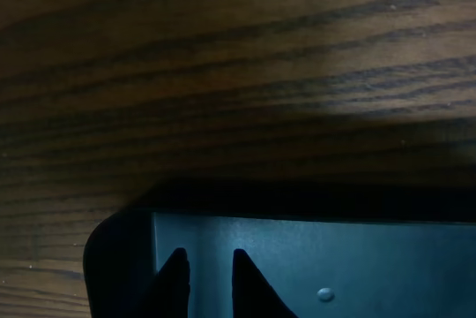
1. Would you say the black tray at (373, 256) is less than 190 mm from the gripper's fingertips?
Yes
